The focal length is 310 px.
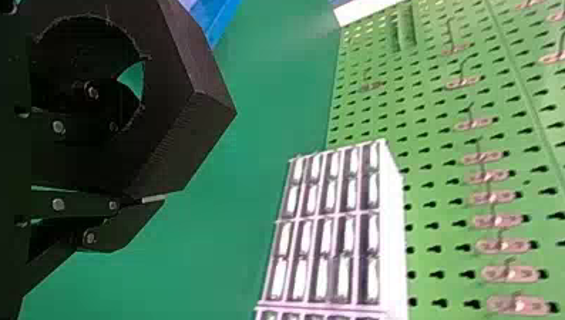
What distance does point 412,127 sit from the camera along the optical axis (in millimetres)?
793

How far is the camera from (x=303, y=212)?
60.9cm

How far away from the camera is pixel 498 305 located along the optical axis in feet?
1.571

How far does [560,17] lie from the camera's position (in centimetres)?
75.4

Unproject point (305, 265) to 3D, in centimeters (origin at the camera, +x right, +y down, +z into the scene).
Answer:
(4.0, 18.5, 53.5)

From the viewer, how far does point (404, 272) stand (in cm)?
57.2

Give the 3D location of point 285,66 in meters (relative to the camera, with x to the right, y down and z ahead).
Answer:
(0.008, -0.243, 0.802)

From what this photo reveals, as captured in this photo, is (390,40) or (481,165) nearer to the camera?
(481,165)

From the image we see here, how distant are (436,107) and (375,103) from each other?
0.184 metres

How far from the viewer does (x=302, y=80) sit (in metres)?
0.876

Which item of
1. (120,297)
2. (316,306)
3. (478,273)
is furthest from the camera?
(478,273)

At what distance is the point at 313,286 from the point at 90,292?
0.321m

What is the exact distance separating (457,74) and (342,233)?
0.588 meters

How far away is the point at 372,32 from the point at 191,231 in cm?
105.2

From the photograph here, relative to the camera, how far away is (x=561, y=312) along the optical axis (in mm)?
436

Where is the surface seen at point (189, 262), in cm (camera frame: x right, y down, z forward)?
(-13.3, 14.8, 44.0)

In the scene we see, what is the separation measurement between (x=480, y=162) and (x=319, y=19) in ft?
2.450

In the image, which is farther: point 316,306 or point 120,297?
point 316,306

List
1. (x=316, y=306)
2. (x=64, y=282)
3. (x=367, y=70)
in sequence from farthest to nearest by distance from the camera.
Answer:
(x=367, y=70) > (x=316, y=306) > (x=64, y=282)

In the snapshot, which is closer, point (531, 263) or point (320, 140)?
point (531, 263)

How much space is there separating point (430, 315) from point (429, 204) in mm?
224

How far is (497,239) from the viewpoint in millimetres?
536

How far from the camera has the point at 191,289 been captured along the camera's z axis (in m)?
0.433
